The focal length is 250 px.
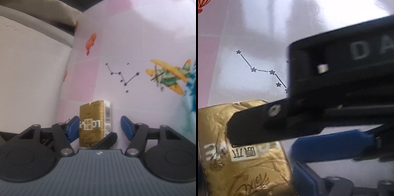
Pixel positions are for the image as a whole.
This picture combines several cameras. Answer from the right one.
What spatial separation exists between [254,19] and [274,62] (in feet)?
0.223

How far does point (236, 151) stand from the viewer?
0.422 feet

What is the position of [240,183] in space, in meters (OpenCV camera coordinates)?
(-0.028, 0.044, 0.120)

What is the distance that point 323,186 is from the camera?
0.101m

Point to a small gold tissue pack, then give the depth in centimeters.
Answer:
[244,160], 12.7 centimeters

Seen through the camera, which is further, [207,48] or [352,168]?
[207,48]

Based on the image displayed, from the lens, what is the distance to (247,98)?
0.199 metres

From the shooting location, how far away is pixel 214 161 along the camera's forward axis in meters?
0.123

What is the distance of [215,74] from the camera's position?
0.670ft

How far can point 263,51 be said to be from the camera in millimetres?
235

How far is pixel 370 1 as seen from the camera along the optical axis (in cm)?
36.3

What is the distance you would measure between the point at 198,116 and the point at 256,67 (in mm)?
95

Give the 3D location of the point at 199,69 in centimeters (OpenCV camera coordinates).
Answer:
(-8.4, -2.6, 20.3)

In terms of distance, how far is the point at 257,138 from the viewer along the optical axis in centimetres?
10.7

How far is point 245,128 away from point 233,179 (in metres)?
0.031

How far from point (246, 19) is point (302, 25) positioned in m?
0.064
